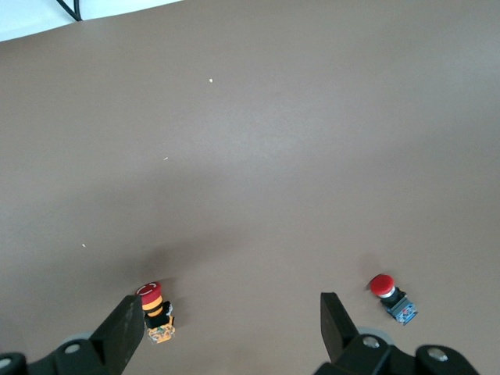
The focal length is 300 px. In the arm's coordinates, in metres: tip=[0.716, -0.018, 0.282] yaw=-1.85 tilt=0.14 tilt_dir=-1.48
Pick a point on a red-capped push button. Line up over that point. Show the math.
Red-capped push button: at (383, 287)
Where the gripper would land: (218, 217)
Offset right in the picture ≈ 0.252 m
Offset up in the picture ≈ -0.117 m
Picture right, in the arm's axes = (cos(yaw), sin(yaw)) = (cos(-1.85), sin(-1.85)) = (-0.276, -0.961)
Picture up, in the arm's axes = (-sin(yaw), cos(yaw)) = (0.961, -0.276)
Move = offset right · picture right + offset up · picture up = 0.252 · (-0.276, -0.961) + (-0.117) · (0.961, -0.276) = (-0.182, -0.210) m
Goal = tip + move = (0.716, -0.018) + (-0.182, -0.210) = (0.534, -0.228) m
Length of the move = √((-0.182)² + (-0.210)²) = 0.278 m
Lined up before the move (within 0.02 m)? 0.278 ≥ 0.02, so no
